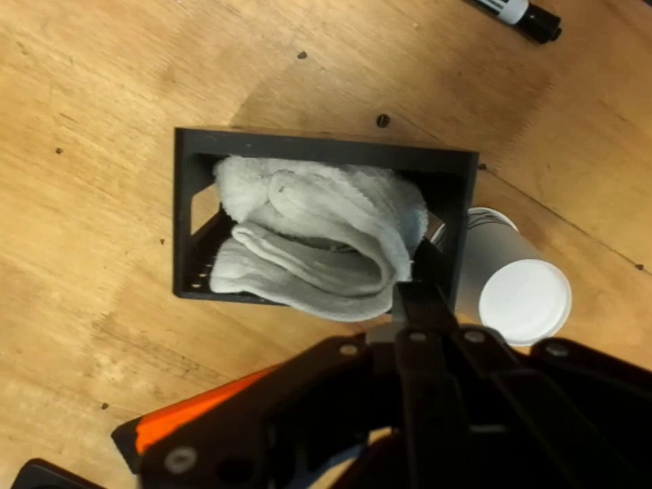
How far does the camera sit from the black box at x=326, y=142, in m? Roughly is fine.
0.22 metres
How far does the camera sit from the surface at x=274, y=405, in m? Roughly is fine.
0.10 metres
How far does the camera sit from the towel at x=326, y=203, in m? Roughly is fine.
0.23 metres
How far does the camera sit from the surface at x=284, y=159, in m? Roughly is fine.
0.22 metres
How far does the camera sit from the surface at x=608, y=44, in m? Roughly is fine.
0.33 metres
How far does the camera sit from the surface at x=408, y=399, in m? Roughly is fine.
0.09 metres
